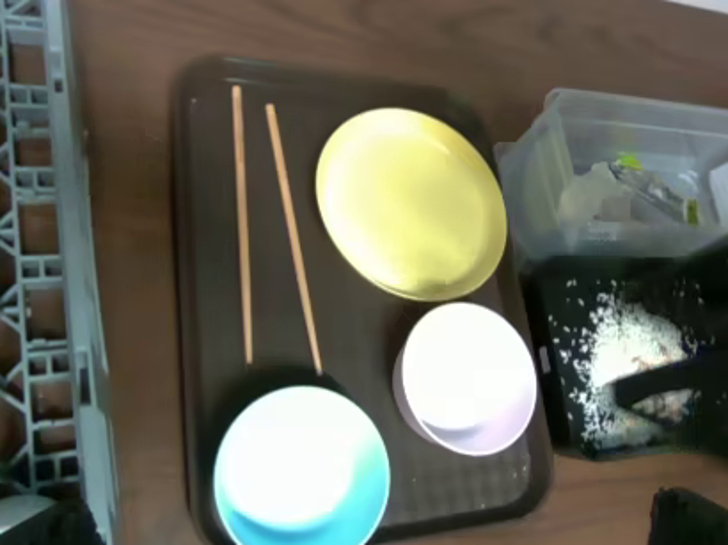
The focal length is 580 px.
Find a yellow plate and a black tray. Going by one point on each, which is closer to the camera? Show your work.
Yellow plate: pixel (409, 197), depth ≈ 52.6 cm
Black tray: pixel (457, 490), depth ≈ 47.0 cm
Compare the depths: 47.0 < 52.6
Closer to the camera: black tray
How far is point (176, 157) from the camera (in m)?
0.458
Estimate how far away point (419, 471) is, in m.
0.462
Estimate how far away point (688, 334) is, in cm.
61.4
